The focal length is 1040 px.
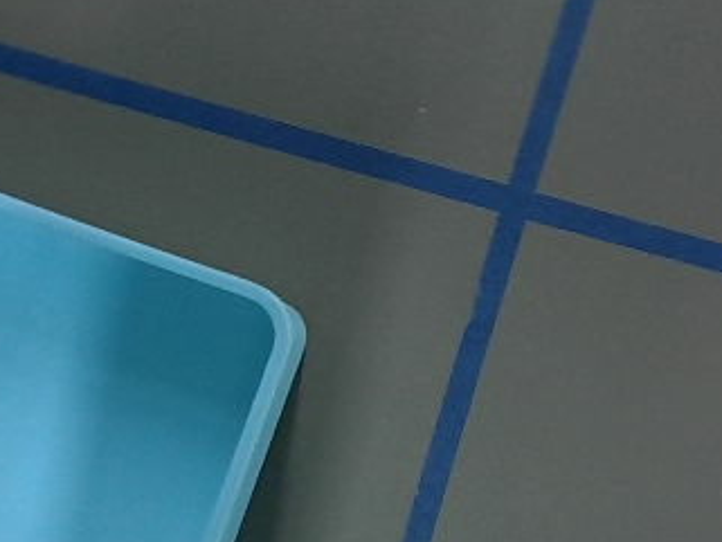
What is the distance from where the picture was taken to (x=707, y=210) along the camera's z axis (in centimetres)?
37.4

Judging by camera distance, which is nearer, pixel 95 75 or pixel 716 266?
pixel 716 266

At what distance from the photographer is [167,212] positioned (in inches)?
15.61

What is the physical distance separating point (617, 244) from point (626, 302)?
0.071 feet

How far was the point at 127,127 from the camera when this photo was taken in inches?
15.71

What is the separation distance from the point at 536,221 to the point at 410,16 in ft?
0.292

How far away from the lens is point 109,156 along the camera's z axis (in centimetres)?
40.0

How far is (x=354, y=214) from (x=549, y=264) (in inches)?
2.94

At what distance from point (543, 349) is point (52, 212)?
0.192 m

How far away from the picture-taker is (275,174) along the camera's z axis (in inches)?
15.45

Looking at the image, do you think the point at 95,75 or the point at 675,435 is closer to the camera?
the point at 675,435

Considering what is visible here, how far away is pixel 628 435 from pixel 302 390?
122 millimetres

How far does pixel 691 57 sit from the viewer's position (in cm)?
37.6

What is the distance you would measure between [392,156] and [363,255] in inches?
1.50

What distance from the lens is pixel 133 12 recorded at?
0.401 metres

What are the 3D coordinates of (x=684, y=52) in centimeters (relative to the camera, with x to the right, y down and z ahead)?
(11.8, -7.9, 37.6)

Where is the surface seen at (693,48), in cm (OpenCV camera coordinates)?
(12.1, -8.1, 37.6)

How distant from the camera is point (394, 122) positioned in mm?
387

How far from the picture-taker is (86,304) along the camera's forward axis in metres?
0.393

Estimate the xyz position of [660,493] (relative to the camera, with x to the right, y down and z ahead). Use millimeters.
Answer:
(110, 82, 374)
